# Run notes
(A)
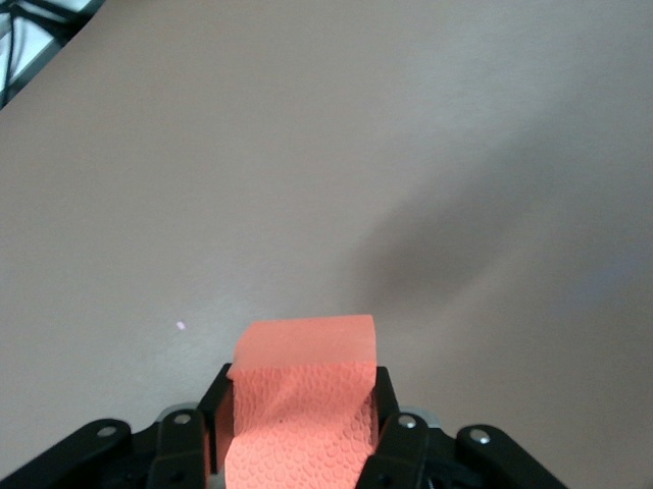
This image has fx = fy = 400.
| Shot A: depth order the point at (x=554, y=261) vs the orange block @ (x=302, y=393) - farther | the point at (x=554, y=261) |
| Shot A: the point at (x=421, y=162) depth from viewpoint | 333 mm |
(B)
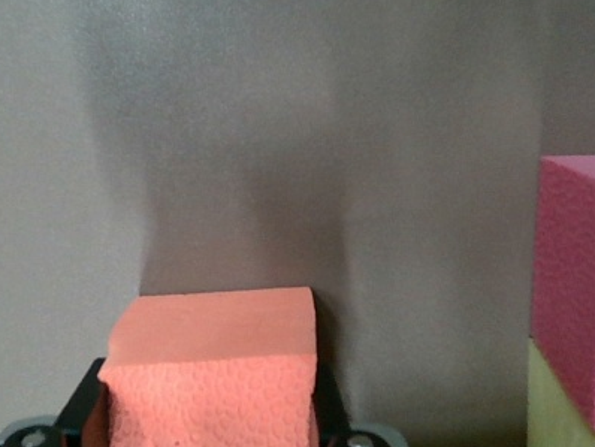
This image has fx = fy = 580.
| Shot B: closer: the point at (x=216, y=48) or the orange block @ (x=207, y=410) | the orange block @ (x=207, y=410) |
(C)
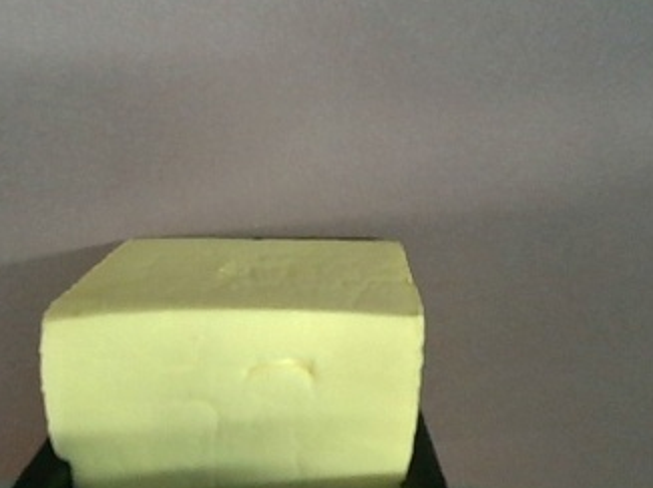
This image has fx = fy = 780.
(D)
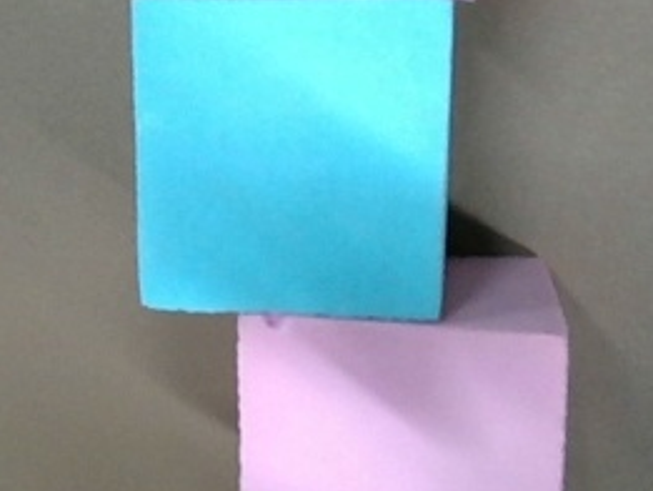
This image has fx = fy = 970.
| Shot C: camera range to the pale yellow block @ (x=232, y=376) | 122 mm |
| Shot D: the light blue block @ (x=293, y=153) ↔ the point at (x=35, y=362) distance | 119 mm |
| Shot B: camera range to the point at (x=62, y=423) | 122 mm |
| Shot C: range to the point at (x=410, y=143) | 179 mm |
